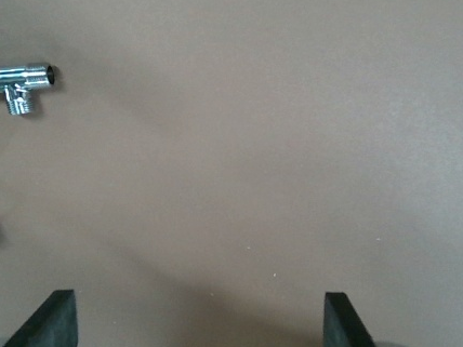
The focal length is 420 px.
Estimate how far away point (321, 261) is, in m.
0.370
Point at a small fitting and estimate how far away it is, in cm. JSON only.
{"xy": [14, 81], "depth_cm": 31.1}
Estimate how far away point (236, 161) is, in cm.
34.6
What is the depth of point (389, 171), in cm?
34.7
